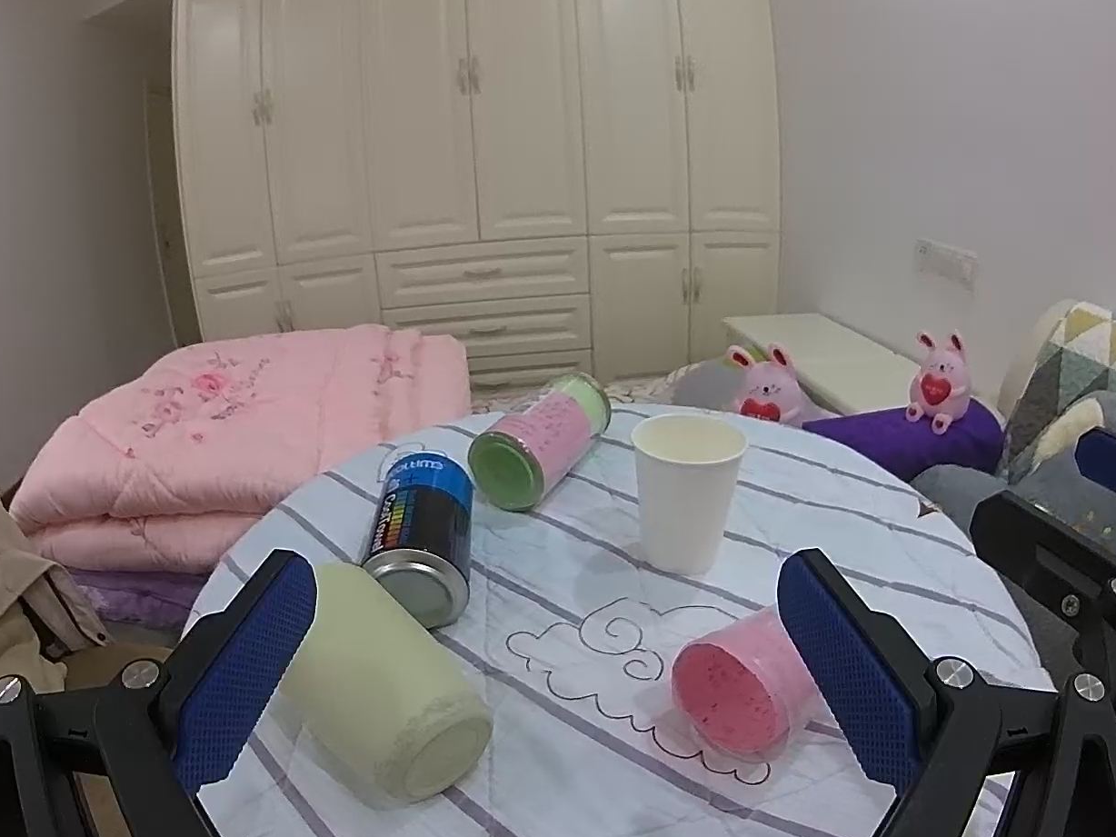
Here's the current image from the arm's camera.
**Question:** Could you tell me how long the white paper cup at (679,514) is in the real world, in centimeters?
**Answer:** 10.3 cm

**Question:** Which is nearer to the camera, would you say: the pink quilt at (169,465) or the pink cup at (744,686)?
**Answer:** the pink cup

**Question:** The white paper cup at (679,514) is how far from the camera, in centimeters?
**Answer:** 32.0 cm

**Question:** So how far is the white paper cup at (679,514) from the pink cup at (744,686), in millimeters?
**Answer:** 130 mm

